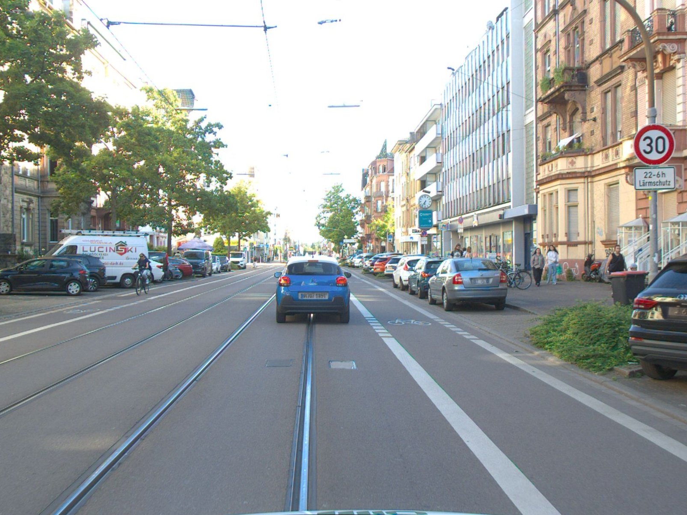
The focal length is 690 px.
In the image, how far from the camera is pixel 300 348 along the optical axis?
11.4 m

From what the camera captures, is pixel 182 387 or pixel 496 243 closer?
pixel 182 387

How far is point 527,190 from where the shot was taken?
44.1 m

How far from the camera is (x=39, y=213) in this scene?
142 feet

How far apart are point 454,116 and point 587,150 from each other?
31.3 meters

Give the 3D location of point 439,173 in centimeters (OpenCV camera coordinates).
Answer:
(1020, -850, 7330)

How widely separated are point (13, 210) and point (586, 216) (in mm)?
30979

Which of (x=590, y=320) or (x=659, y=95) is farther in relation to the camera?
(x=659, y=95)

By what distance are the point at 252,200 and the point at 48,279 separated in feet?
164

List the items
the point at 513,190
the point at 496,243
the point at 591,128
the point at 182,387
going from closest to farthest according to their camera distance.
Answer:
the point at 182,387, the point at 591,128, the point at 513,190, the point at 496,243

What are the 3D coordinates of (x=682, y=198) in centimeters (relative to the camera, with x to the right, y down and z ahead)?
(1152, -193, 2365)

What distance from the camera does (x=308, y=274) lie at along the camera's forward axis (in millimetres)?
15235

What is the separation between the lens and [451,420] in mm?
6654

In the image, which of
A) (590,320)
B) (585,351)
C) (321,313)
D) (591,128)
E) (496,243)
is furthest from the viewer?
(496,243)

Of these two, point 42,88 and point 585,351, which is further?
point 42,88

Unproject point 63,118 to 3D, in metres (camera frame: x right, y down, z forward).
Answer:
(-8.00, -3.79, 19.68)

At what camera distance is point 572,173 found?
1247 inches

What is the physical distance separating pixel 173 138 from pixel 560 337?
40562 millimetres

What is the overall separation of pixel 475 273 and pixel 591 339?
27.8 feet

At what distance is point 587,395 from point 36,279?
24.2m

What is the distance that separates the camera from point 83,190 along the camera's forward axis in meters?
32.9

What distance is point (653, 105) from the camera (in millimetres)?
25616

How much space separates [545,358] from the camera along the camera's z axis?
1115 centimetres
